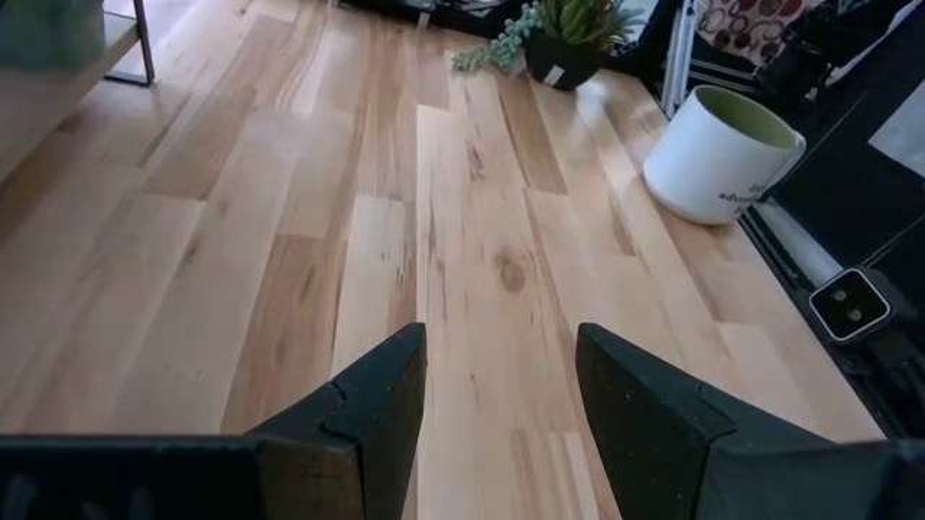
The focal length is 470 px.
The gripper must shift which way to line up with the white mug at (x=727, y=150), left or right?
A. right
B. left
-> A. right
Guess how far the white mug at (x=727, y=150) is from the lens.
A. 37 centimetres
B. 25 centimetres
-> A. 37 centimetres
